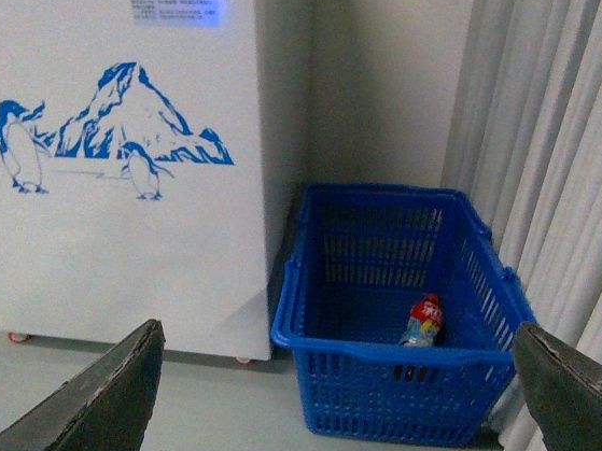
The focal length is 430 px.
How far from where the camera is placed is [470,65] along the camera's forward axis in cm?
83.4

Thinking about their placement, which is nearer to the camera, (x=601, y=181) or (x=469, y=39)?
(x=601, y=181)

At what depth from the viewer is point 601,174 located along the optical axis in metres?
0.43

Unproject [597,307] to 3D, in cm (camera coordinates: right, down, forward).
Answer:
(30.0, 8.3, 42.8)

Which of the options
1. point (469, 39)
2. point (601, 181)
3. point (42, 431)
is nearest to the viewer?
point (42, 431)

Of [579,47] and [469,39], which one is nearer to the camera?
[579,47]

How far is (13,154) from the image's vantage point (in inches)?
23.28

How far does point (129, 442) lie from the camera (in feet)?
0.28

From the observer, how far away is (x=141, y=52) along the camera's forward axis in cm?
51.0

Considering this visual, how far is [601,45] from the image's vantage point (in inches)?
17.10

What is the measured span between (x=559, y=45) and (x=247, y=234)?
46.1cm

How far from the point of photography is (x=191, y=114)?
545 mm

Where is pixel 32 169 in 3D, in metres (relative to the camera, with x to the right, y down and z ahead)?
(-0.377, -0.079, 0.600)

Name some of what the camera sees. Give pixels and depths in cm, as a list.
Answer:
- drink (423, 320): 80.0 cm
- blue basket (386, 381): 59.3 cm

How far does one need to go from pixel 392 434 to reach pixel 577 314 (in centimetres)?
34.8

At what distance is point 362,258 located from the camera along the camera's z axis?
0.93 m

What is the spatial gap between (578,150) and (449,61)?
0.48m

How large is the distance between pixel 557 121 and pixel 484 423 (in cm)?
48.4
